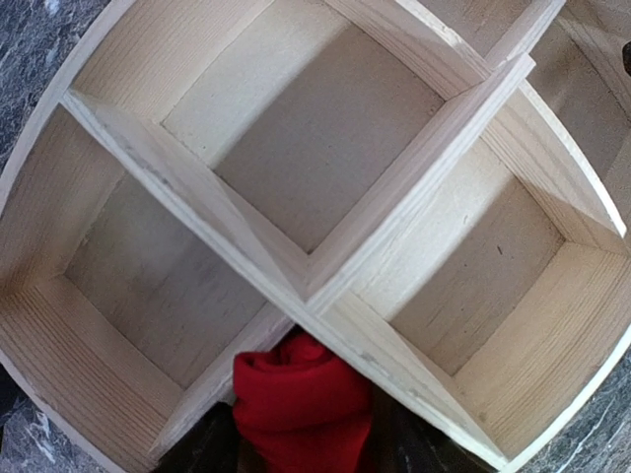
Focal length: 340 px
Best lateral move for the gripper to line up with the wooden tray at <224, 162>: left.
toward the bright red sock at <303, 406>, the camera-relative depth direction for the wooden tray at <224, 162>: closer
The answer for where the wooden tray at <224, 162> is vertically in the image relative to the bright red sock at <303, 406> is up.
